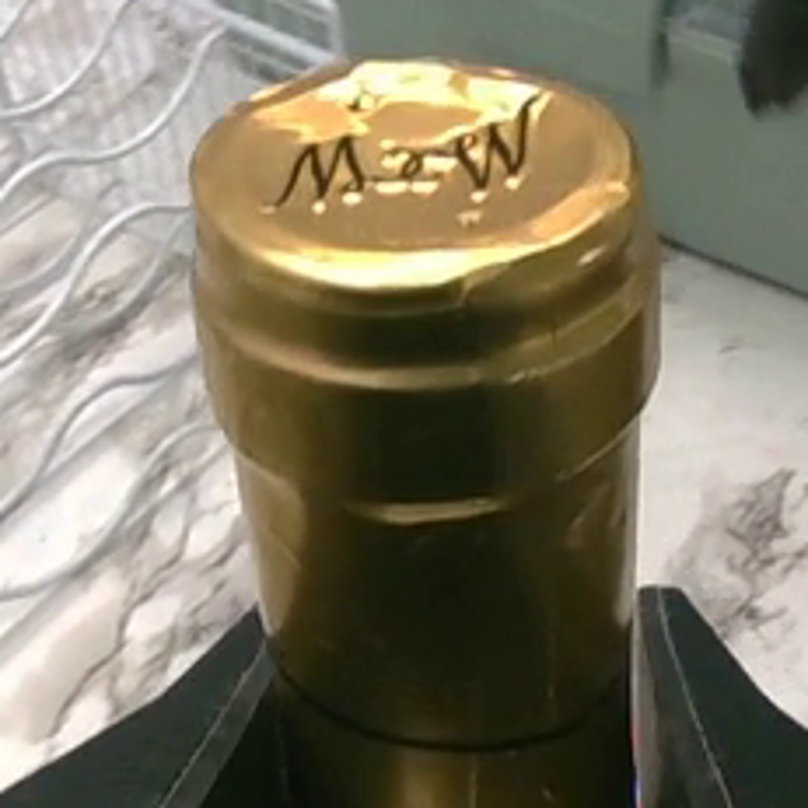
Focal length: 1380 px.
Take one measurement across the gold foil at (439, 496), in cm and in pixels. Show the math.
Real span ≈ 2.9 cm
Edge pixels: (243, 496), (634, 496)
Apparent span = 634 - 243 = 391 px
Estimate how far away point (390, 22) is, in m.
0.568
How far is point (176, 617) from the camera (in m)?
0.449
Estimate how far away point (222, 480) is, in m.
0.488
